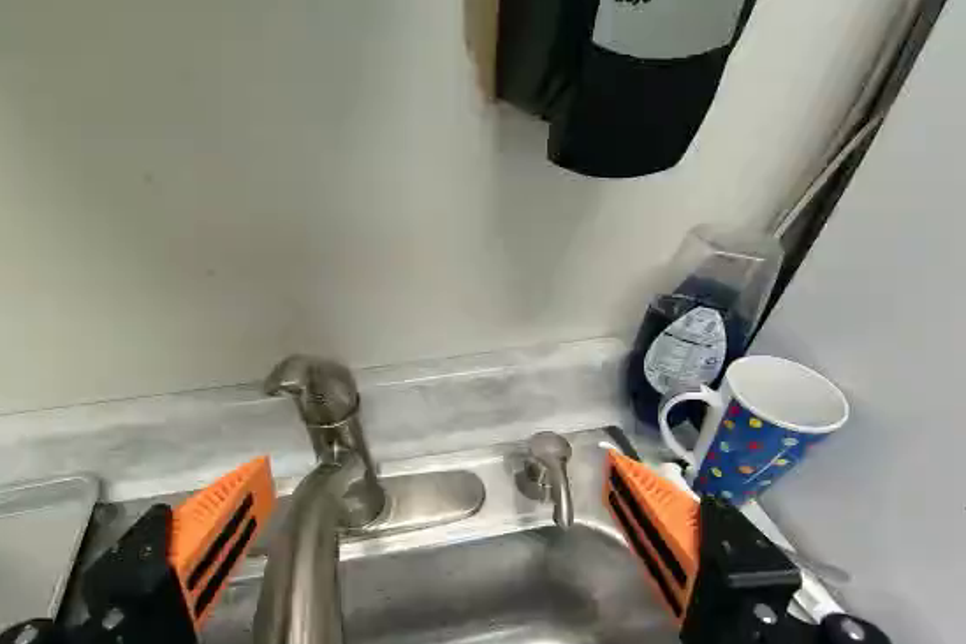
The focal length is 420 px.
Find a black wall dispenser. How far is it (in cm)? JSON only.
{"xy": [623, 20], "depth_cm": 19.5}
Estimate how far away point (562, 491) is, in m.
0.360
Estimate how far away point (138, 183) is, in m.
0.283
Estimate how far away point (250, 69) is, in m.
0.254
